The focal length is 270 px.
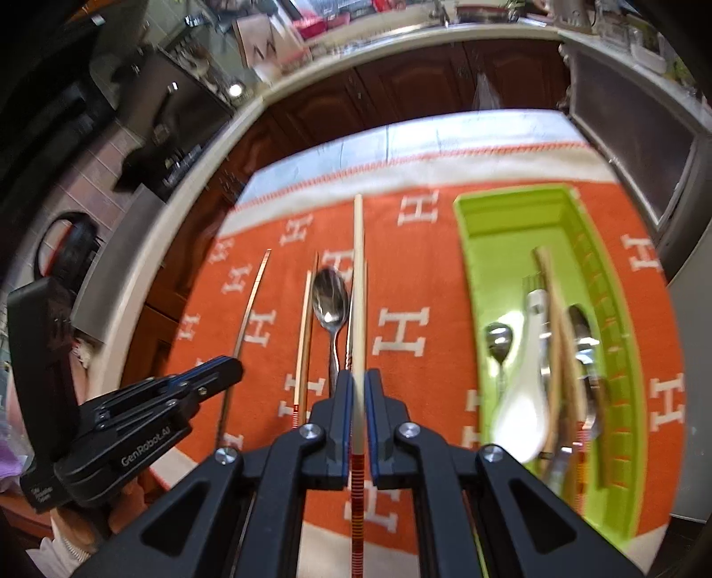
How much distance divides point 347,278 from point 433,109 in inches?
32.71

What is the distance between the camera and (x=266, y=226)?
411 mm

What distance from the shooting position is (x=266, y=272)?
355mm

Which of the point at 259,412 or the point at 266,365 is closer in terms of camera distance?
the point at 259,412

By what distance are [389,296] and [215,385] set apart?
6.78 inches

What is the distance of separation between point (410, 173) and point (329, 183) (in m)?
0.131

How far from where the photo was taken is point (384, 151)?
388mm

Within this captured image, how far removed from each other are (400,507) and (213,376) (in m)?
0.169

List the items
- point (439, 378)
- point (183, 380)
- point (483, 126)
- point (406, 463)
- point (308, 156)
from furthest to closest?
point (308, 156) → point (483, 126) → point (439, 378) → point (183, 380) → point (406, 463)

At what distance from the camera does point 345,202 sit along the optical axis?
0.354 meters

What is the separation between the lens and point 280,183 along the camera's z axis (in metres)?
0.477

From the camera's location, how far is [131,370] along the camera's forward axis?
0.378 meters

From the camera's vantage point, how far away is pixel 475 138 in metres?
0.324

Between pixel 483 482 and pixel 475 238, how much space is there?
0.771ft

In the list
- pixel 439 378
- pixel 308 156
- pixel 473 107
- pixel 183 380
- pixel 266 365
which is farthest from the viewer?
pixel 473 107

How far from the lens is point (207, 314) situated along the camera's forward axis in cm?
37.6

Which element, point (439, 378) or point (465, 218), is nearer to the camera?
point (439, 378)

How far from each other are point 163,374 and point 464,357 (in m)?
0.557

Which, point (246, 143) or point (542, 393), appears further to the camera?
point (246, 143)

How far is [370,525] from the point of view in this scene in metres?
0.168

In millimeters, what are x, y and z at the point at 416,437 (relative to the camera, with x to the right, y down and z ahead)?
(18, 41, 76)

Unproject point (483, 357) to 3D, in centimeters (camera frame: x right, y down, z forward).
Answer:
(7.9, 3.3, 15.6)

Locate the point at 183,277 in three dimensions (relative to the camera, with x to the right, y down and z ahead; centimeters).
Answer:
(-38.9, -6.2, 51.7)
